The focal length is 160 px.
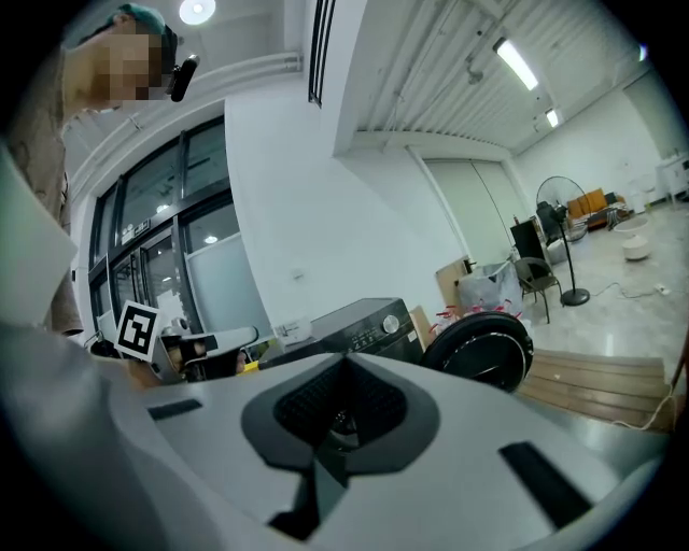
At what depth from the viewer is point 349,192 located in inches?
59.98

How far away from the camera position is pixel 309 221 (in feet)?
4.633

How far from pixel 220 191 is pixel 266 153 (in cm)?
69.6

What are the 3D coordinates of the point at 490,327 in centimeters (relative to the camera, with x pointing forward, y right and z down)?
(40.9, 47.5, 17.0)

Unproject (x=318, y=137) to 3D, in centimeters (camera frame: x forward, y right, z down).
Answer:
(155.8, -31.3, -164.0)

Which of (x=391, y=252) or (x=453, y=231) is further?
(x=453, y=231)

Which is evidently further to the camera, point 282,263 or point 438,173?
point 438,173

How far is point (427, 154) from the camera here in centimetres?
202.3

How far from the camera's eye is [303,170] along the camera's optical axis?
1466 mm

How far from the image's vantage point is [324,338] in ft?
1.622

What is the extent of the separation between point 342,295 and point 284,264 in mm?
568

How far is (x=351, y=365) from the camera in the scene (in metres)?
0.097

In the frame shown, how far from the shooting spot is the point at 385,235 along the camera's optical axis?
5.031 ft

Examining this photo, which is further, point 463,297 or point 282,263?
point 463,297

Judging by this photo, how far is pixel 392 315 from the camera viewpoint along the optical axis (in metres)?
0.549

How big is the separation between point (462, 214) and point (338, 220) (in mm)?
1978

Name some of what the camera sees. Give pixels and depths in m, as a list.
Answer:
- machine [361, 326]: 0.522 m

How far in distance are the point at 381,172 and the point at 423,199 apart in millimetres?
585
